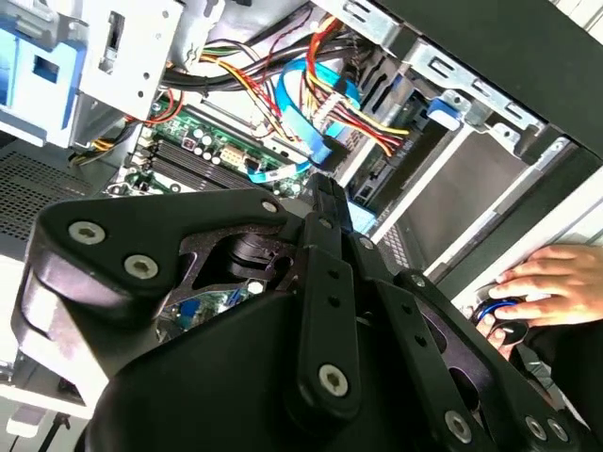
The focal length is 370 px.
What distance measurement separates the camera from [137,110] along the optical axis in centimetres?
19.0

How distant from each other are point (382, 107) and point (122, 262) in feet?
0.618

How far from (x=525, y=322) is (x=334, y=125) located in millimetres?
356

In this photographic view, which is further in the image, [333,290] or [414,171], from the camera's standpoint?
[414,171]

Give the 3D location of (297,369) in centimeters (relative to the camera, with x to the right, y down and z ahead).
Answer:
(-0.1, 2.5, 6.4)

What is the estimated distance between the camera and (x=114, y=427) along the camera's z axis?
0.164 ft

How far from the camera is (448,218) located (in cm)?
28.2

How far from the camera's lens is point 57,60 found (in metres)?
0.169

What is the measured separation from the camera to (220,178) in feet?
1.210

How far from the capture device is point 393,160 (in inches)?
7.97

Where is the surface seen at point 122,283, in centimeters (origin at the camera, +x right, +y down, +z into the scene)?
(-3.1, 1.1, 6.6)

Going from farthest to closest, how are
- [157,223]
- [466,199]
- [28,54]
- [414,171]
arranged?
[466,199], [414,171], [28,54], [157,223]

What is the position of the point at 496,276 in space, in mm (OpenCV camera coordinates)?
(247, 66, 467)

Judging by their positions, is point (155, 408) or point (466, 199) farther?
point (466, 199)

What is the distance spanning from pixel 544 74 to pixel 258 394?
0.187m

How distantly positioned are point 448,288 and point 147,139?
27.9 cm

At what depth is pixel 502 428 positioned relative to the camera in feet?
0.273

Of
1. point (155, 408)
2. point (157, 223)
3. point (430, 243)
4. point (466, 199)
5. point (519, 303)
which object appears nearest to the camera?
point (155, 408)

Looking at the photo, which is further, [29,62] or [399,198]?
[399,198]

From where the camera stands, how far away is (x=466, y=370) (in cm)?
10.1

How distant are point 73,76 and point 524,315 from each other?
48.8cm

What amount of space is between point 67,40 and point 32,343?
151mm

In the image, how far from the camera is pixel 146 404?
0.054 metres
